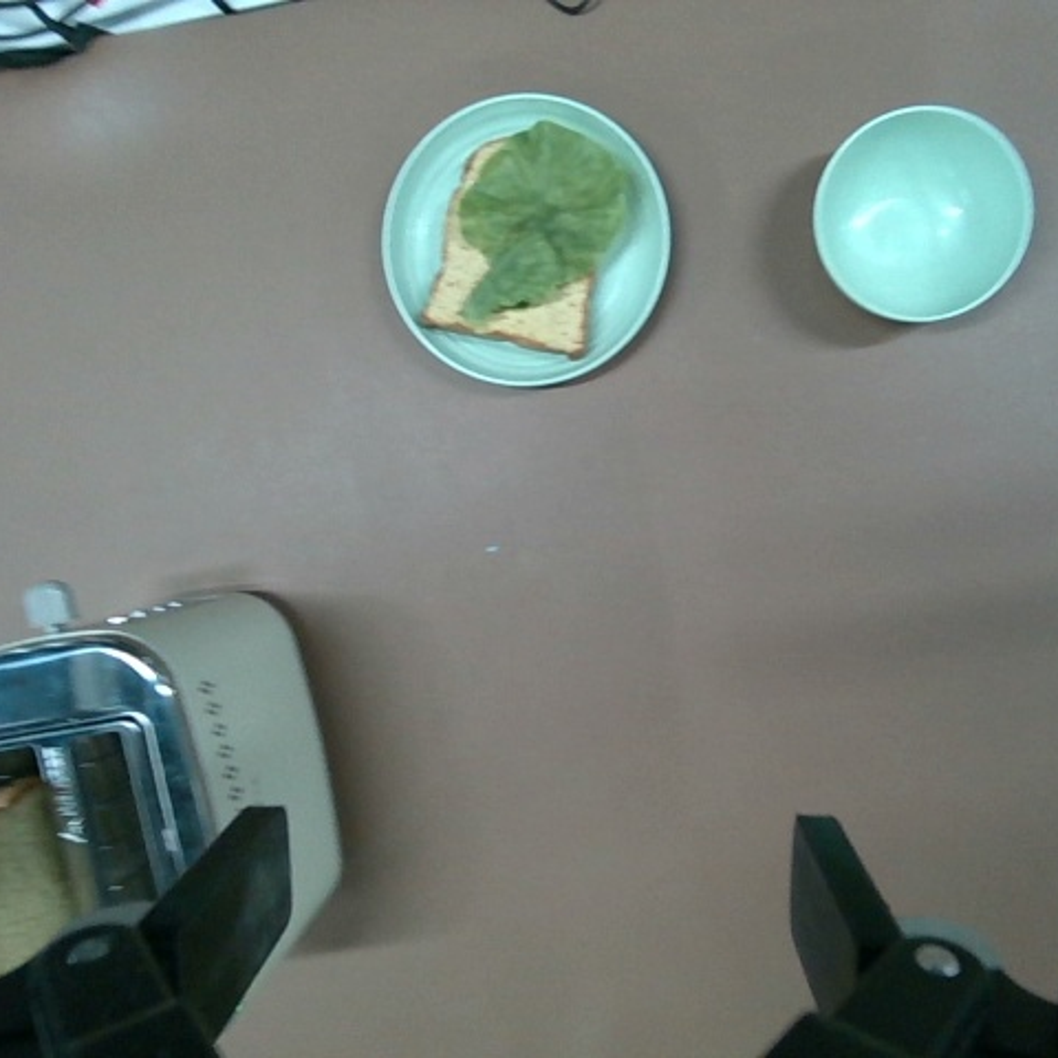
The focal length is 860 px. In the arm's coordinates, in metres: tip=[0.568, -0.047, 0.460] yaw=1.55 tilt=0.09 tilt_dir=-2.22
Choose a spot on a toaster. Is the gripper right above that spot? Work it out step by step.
Toaster: at (159, 717)
Where the gripper would land: (627, 599)
Gap right in the image: about -0.255 m
Gap up in the image: about -0.043 m
Image right, in the arm's axes = (cos(yaw), sin(yaw)) = (cos(1.55), sin(1.55)) = (0.021, 1.000)
Image up, in the arm's axes = (-sin(yaw), cos(yaw)) = (-1.000, 0.021)
Move = gap right * image right + gap up * image up = -0.255 * (0.021, 1.000) + (-0.043) * (-1.000, 0.021) = (0.038, -0.256) m
Goal = tip + move = (0.568, -0.047) + (0.038, -0.256) = (0.606, -0.303) m
Length of the move = sqrt(0.038^2 + (-0.256)^2) = 0.259 m
Lined up (within 0.02 m)? 0.259 >= 0.02, so no
